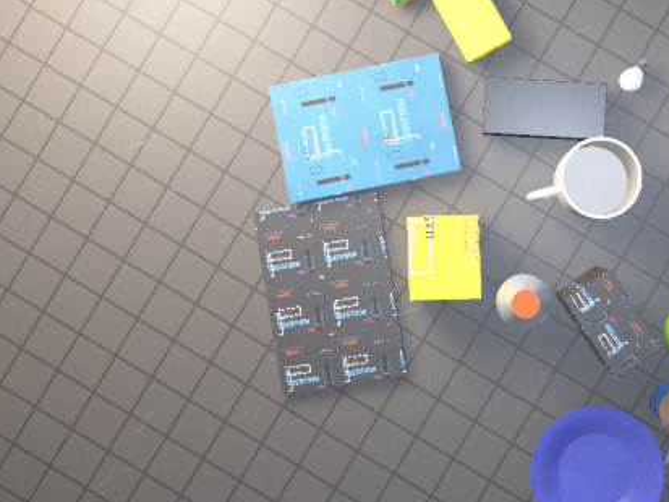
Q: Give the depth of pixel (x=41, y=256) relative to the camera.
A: around 4.9 ft
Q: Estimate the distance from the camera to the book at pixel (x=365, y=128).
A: around 4.7 ft
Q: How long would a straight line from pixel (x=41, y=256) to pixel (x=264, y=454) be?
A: around 1.2 ft
